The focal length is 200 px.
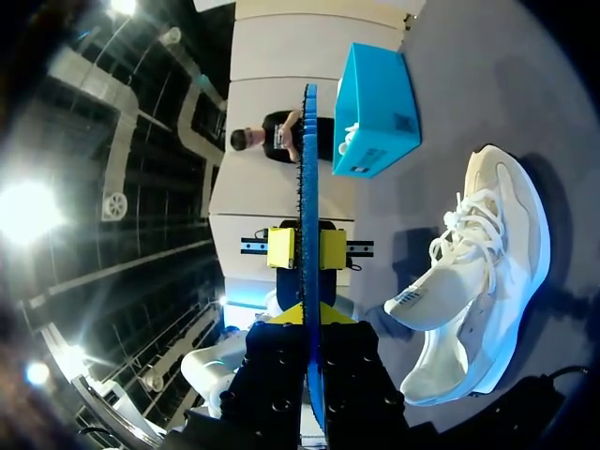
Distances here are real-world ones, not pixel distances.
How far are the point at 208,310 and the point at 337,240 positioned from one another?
23.798ft

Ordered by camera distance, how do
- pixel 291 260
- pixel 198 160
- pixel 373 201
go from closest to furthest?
1. pixel 291 260
2. pixel 373 201
3. pixel 198 160

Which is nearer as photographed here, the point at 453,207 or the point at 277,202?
the point at 453,207

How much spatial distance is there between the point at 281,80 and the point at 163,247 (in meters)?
4.80

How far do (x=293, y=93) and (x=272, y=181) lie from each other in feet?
3.04

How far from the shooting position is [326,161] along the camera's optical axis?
5.485 feet

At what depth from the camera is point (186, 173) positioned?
4589mm

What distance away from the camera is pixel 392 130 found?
0.34 metres

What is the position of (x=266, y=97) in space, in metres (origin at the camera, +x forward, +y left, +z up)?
(1.587, 0.453, 1.304)

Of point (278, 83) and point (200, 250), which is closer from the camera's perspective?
point (278, 83)

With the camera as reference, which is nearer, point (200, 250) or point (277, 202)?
point (277, 202)

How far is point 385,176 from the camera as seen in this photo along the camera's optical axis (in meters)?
0.55

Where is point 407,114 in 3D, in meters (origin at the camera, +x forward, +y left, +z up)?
(0.334, -0.202, 0.248)

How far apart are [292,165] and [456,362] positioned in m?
1.75

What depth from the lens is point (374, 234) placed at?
2.088ft

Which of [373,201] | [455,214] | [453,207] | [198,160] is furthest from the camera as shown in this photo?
[198,160]

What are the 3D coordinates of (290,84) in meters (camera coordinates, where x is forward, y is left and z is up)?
(1.547, 0.222, 1.433)

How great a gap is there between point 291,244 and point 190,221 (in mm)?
6114

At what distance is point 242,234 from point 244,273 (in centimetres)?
49.3

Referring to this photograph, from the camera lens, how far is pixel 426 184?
1.096 ft

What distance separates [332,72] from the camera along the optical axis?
1499mm

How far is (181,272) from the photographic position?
4699 mm

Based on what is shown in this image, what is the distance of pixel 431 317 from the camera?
0.332 ft
